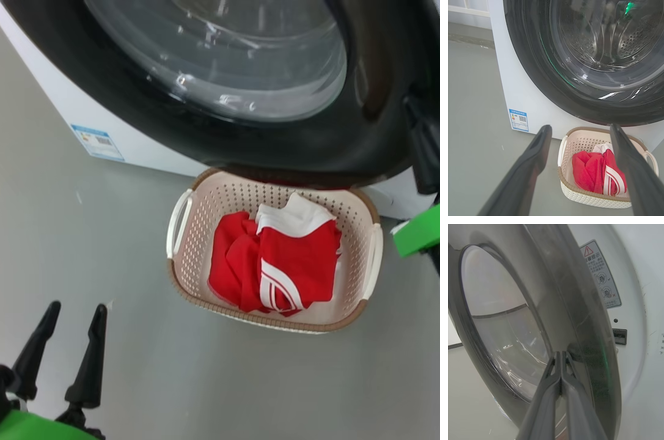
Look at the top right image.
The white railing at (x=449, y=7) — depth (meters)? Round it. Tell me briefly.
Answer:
The white railing at (x=449, y=7) sits 1.12 m from the camera.
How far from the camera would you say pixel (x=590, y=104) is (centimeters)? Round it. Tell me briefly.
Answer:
The camera is separated from pixel (x=590, y=104) by 43 cm.
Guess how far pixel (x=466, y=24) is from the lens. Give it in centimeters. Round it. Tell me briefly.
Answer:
The camera is separated from pixel (x=466, y=24) by 123 cm.
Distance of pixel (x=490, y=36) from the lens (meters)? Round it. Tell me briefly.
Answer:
The camera is separated from pixel (x=490, y=36) by 1.13 m.
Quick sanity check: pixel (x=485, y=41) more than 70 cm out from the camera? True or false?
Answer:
True.
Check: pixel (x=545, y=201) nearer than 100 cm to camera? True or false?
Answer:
True.
